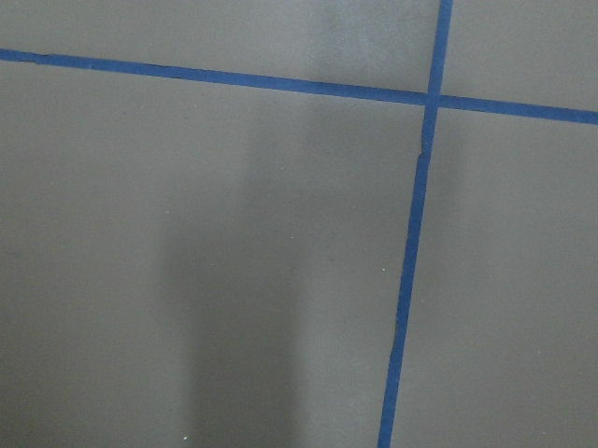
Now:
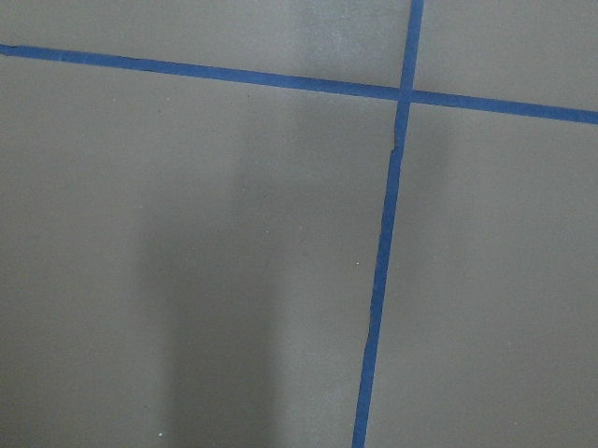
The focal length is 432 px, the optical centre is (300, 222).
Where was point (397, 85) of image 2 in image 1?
[425, 90]
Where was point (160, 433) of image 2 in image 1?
[184, 437]
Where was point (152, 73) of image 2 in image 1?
[180, 79]
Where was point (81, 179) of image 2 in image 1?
[110, 184]
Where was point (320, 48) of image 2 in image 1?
[347, 53]
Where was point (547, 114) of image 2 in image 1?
[578, 118]
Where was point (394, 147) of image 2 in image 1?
[421, 152]
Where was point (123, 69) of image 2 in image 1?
[152, 76]
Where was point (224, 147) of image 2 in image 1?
[250, 153]
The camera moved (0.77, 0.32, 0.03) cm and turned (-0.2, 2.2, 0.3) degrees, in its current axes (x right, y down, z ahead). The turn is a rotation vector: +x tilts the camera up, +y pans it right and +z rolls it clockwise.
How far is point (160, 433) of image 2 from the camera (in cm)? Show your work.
Match in image 1: (184, 437)
Lens distortion: small
Corrected for the turn = (184, 437) rotated by (0.2, -2.2, -0.3) degrees = (167, 438)
Shift in x = 167 - 160 = 7 px, too small to triangulate
Estimated depth: about 36.3 cm
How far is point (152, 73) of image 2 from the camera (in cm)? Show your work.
Match in image 1: (180, 79)
Lens distortion: small
Corrected for the turn = (180, 79) rotated by (0.2, -2.2, -0.3) degrees = (161, 76)
Shift in x = 161 - 152 = 9 px, too small to triangulate
Estimated depth: about 36.1 cm
